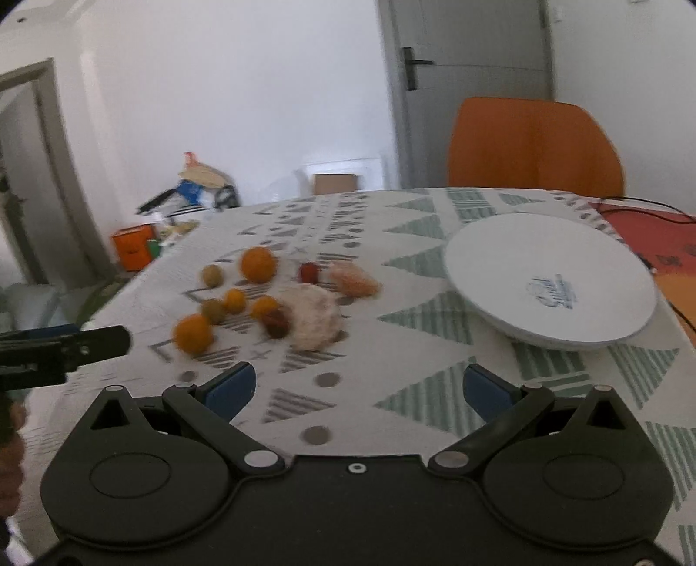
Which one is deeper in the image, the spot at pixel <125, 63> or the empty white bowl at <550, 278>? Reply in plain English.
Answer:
Seen from the camera, of the empty white bowl at <550, 278> and the spot at pixel <125, 63> the further one is the spot at pixel <125, 63>.
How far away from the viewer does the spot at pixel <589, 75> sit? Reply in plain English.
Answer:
Along the camera's viewing axis, the spot at pixel <589, 75> is 87.1 centimeters out.
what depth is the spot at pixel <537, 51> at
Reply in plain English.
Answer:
The distance from the camera to the spot at pixel <537, 51> is 113.6 centimeters.
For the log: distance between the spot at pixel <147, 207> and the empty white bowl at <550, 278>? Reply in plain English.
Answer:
The distance from the spot at pixel <147, 207> to the empty white bowl at <550, 278> is 216.3 centimeters.
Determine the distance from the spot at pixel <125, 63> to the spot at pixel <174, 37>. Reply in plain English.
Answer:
The spot at pixel <174, 37> lies at a distance from the spot at pixel <125, 63> of about 48.2 centimeters.
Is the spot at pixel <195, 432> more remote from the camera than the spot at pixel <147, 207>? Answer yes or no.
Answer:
No
